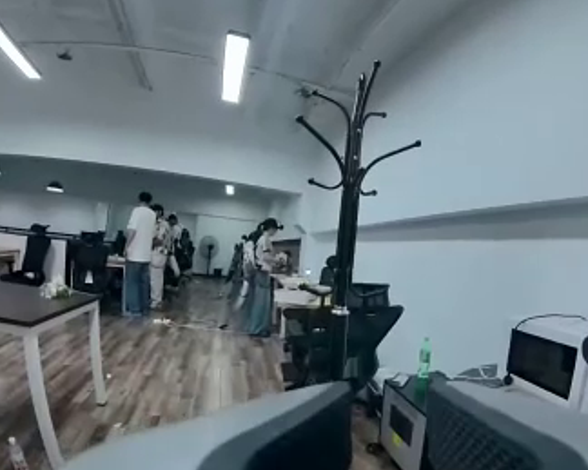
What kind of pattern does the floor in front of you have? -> The floor has a wood-grain plank pattern in mixed brown and grey tones.
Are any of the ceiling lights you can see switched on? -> Yes, they are.
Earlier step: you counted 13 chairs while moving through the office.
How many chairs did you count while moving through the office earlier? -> 13 chairs
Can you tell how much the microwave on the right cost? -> No, I can't tell the microwave's price from this photo.
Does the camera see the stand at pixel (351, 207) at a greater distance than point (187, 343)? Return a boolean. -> False
